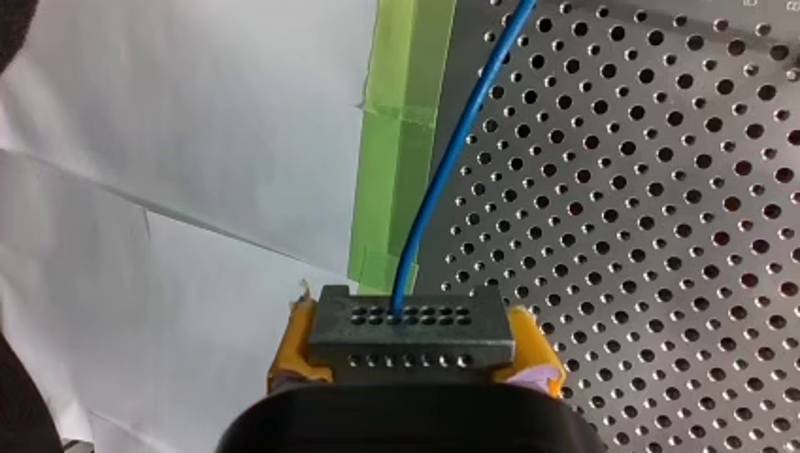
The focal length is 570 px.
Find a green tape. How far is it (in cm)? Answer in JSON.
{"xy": [416, 21], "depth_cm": 35.2}
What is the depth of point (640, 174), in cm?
32.8
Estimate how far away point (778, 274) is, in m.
0.32
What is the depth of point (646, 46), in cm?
31.2
